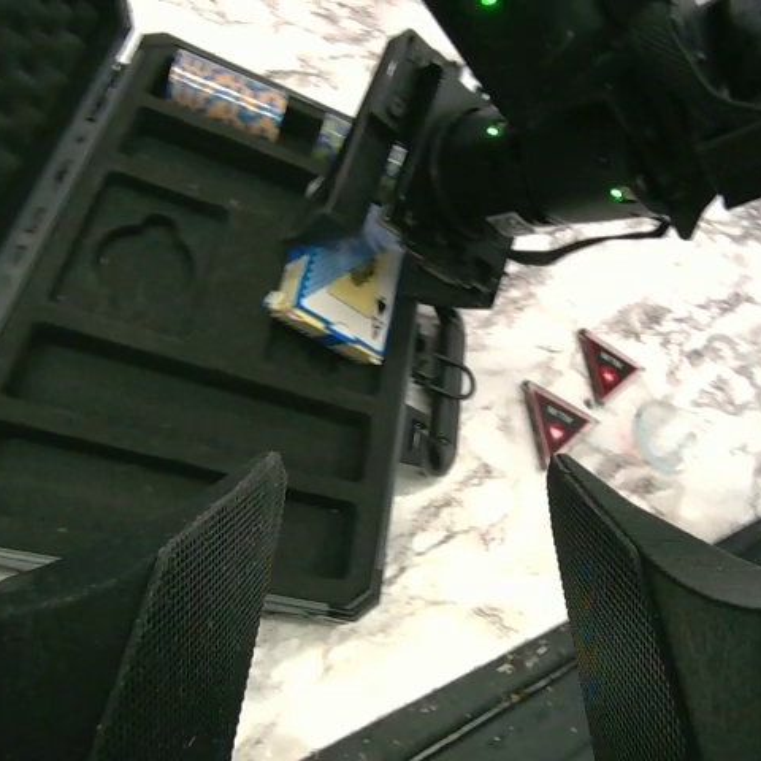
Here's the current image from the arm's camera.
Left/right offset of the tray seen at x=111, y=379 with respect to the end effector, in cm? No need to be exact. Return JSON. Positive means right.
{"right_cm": -16}
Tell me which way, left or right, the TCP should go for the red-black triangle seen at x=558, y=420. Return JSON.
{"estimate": "right"}
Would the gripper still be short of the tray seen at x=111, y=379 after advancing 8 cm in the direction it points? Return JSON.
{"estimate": true}
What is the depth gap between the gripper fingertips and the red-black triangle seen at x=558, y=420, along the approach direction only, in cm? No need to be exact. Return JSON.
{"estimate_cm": 21}
